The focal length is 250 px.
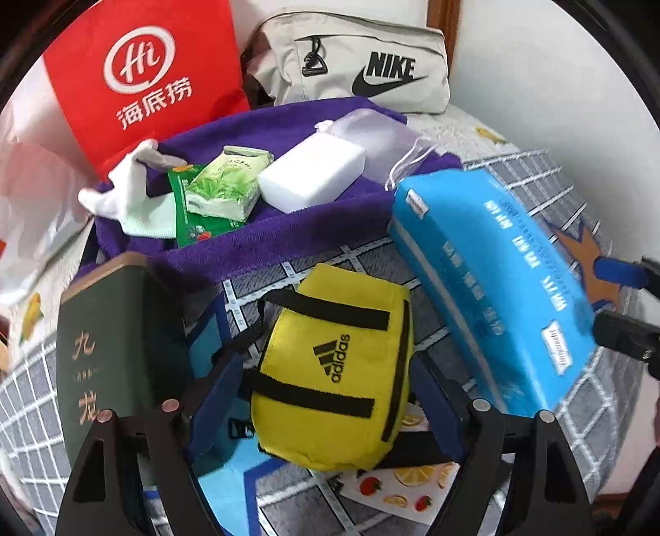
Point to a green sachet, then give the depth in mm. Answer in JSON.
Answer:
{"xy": [186, 219], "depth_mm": 170}

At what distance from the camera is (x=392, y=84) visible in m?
0.264

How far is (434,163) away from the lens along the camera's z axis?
194 millimetres

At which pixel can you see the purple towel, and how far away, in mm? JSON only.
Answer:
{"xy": [263, 243], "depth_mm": 150}

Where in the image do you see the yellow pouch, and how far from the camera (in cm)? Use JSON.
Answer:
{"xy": [333, 371], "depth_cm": 12.0}

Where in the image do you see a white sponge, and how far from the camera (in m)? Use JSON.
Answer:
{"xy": [311, 172], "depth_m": 0.172}

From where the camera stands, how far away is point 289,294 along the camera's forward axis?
0.139 m

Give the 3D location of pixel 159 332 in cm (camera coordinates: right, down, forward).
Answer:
(-8.6, 2.4, 10.9)

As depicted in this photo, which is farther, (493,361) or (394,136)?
(394,136)

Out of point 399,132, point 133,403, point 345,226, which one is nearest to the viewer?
point 133,403

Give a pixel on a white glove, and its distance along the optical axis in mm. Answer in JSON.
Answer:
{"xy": [127, 193], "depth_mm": 153}

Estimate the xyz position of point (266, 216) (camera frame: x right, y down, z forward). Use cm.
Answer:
(-4.6, -5.4, 18.9)

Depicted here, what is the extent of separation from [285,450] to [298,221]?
123 mm

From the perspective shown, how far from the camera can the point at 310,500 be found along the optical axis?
10.1cm

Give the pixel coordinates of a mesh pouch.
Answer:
(372, 136)

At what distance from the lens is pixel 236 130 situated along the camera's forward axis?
9.81 inches

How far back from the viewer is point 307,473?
110mm

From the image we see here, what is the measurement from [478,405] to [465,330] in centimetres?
7.0

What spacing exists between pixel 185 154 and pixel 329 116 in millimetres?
183

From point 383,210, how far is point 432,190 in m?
0.039

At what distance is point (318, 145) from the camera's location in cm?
18.7

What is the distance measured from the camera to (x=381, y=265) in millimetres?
174
